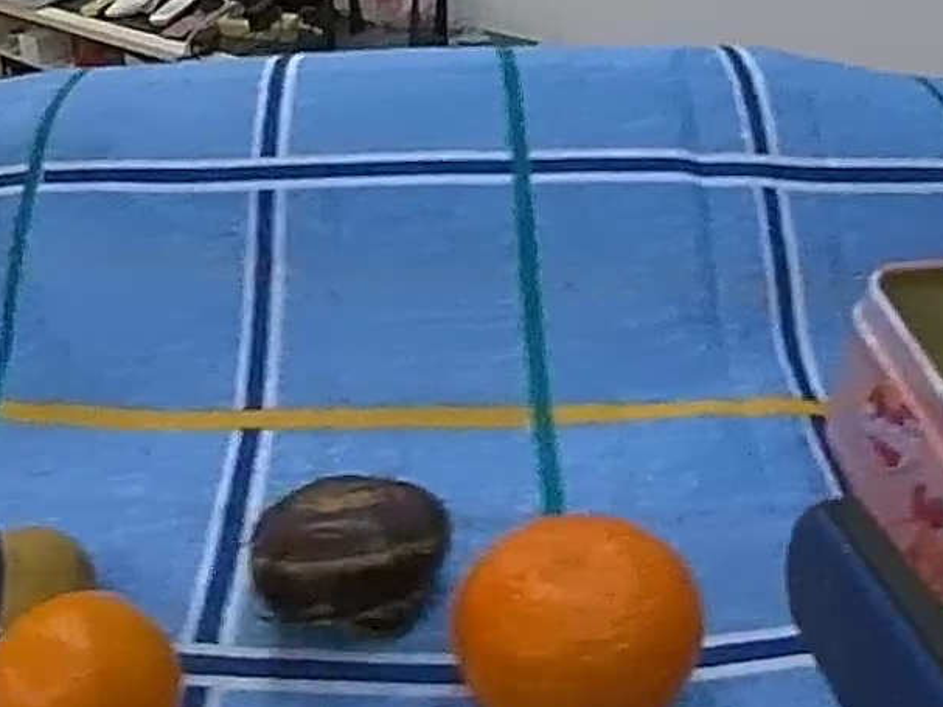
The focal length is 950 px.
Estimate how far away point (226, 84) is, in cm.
31.1
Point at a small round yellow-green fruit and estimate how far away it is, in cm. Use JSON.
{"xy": [42, 560], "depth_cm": 18.4}
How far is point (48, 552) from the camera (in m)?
0.186
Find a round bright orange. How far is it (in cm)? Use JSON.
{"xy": [577, 623], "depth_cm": 15.4}
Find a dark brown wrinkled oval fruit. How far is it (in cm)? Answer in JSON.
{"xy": [344, 552], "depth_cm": 17.8}
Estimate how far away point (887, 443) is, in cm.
19.7
